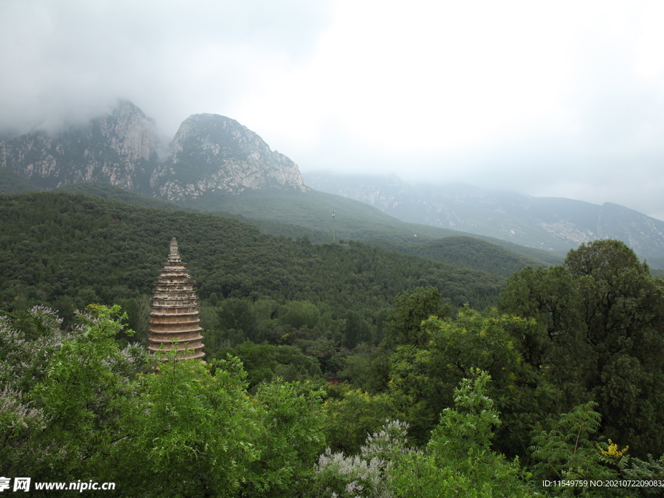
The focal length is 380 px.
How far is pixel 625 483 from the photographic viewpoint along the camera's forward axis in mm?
9673

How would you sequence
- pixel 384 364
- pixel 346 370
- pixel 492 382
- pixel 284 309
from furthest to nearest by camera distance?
1. pixel 284 309
2. pixel 346 370
3. pixel 384 364
4. pixel 492 382

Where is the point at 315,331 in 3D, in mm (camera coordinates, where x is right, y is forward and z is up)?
(-2906, 66255, -14284)

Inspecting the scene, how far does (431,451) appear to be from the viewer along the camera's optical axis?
36.9 ft

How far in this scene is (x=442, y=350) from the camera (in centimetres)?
1670

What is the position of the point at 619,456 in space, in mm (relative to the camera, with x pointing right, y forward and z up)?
(9331, 12410, -6741)

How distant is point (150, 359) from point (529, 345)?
1666cm

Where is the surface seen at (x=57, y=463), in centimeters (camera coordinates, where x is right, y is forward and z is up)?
(-523, 735, -410)

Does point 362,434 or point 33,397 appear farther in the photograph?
point 362,434

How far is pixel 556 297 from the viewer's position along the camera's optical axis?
18428mm

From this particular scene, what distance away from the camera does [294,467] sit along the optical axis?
870 cm

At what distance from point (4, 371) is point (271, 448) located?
8.14 metres

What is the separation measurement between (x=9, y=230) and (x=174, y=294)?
78.2 meters

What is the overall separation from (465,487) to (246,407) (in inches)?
176

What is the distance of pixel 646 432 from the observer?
15.0 m

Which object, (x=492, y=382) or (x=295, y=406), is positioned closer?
(x=295, y=406)

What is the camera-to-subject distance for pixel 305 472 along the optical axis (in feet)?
28.0

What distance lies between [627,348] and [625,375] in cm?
176

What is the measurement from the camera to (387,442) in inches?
522

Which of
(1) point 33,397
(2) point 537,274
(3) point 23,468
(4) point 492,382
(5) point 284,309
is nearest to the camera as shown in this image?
(3) point 23,468

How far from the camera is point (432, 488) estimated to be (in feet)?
25.7

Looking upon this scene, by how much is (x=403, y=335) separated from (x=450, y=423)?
47.7 ft
